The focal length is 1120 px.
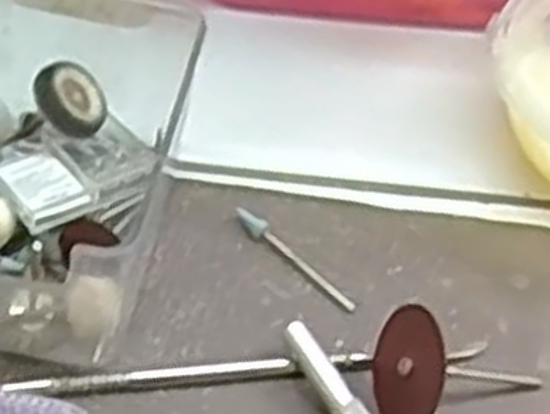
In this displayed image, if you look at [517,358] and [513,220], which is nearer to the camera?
[517,358]

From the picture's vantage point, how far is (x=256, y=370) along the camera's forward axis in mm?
313

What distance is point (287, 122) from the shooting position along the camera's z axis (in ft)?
1.244

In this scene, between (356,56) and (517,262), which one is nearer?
(517,262)

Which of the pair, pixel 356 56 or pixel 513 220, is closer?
pixel 513 220

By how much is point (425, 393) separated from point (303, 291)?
0.186 ft

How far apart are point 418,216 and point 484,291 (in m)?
0.034

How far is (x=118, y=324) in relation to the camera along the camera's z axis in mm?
303

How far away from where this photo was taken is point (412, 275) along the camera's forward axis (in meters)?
0.343

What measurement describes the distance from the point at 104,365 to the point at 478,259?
12.2cm

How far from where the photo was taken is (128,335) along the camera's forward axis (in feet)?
1.037

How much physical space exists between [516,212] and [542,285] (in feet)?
0.104

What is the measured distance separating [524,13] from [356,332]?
12.5 cm

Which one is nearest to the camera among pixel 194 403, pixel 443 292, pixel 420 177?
pixel 194 403

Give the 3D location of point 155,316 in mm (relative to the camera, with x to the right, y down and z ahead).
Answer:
(-35, 32, 322)

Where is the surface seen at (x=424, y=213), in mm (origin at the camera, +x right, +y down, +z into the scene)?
(48, 2, 361)

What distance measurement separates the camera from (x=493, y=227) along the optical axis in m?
0.360

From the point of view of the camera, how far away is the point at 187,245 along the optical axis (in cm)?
34.1

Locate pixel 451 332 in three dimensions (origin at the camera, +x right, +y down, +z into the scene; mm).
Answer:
(52, 37, 331)

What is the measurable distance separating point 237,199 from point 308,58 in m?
0.069

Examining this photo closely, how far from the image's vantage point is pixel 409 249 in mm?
350

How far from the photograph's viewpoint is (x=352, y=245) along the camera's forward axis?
1.144 ft

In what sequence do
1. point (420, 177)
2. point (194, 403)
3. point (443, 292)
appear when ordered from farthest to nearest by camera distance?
1. point (420, 177)
2. point (443, 292)
3. point (194, 403)
